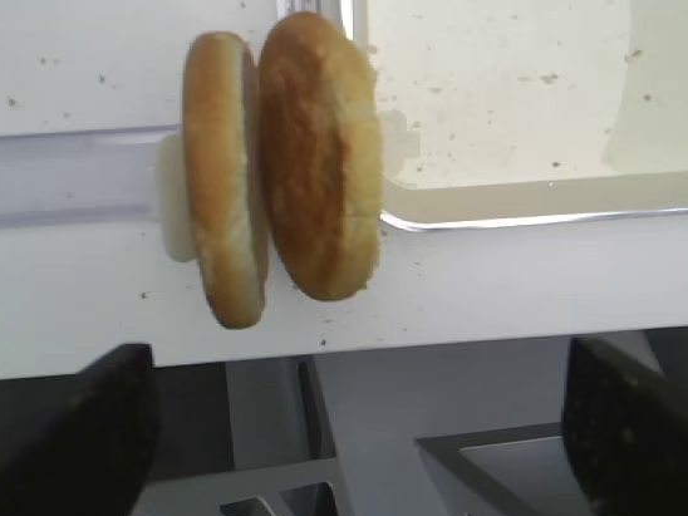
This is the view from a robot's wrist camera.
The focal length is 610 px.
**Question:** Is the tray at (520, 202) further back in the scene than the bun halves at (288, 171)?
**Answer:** Yes.

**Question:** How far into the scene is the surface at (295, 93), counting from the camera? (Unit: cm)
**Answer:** Roughly 17.9 cm from the viewpoint.

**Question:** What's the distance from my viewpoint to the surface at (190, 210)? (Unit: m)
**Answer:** Roughly 0.152 m from the viewpoint.

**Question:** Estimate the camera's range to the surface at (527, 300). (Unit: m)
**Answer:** Around 0.266 m.

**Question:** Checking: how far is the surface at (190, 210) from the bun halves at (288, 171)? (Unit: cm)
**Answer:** 5.2 cm or so.

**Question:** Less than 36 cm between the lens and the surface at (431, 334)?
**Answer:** Yes.

